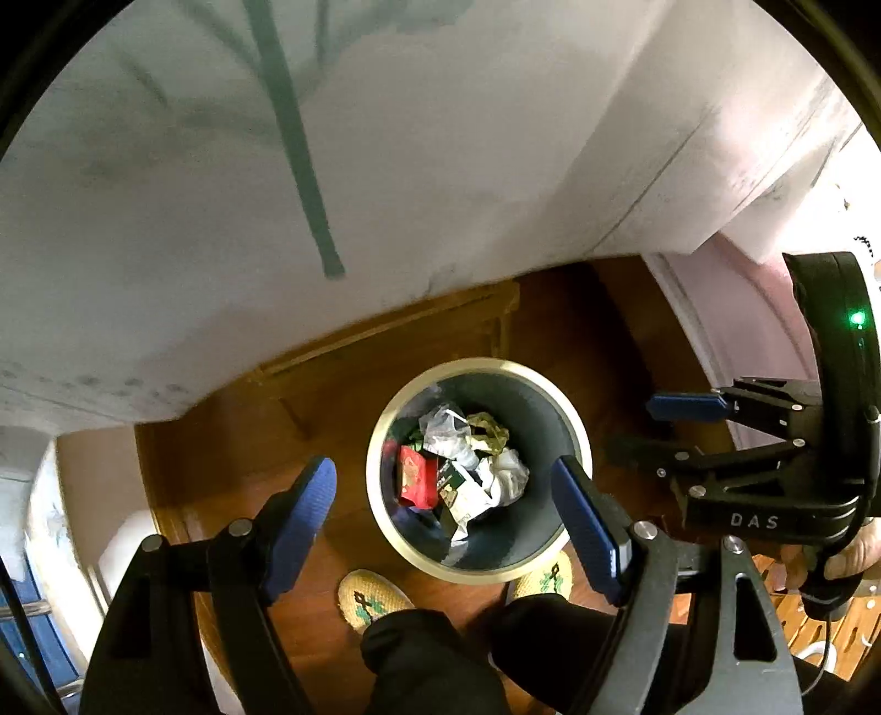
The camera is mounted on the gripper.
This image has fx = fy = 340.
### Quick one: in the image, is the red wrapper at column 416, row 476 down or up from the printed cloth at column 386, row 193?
down

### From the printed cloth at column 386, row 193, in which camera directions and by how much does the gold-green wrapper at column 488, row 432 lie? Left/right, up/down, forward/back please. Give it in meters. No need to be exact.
right: 0.08 meters, down: 0.13 meters, forward: 0.41 meters

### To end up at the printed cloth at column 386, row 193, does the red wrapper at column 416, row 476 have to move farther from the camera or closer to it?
closer

